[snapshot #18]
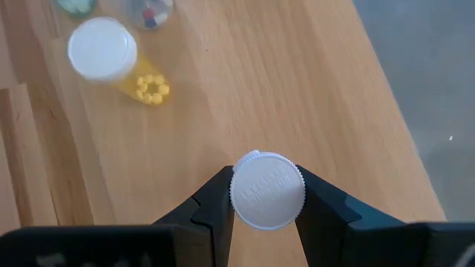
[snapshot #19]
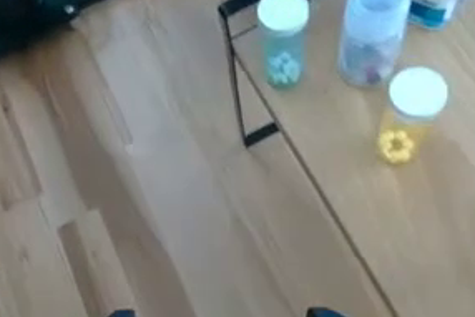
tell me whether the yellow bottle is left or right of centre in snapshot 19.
right

